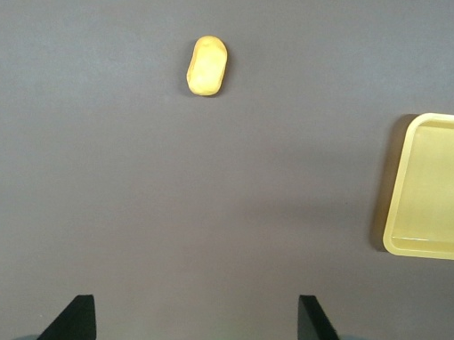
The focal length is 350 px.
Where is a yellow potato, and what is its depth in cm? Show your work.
Position in the image: (205, 73)
Edge pixels: (199, 95), (215, 37)
Size in the image = sqrt((215 - 199)^2 + (95 - 37)^2) = 60 px
Real size ≈ 9.1 cm
Distance from the camera = focal length * real size / size in the image = 350 * 9.1 / 60 = 53.1 cm
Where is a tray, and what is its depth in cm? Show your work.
Position in the image: (444, 211)
Edge pixels: (441, 257), (452, 115)
Size in the image = sqrt((452 - 441)^2 + (257 - 115)^2) = 142 px
Real size ≈ 26.3 cm
Distance from the camera = focal length * real size / size in the image = 350 * 26.3 / 142 = 64.8 cm
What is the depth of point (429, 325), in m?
0.694
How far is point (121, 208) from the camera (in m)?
0.639
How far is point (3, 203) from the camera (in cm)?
63.6
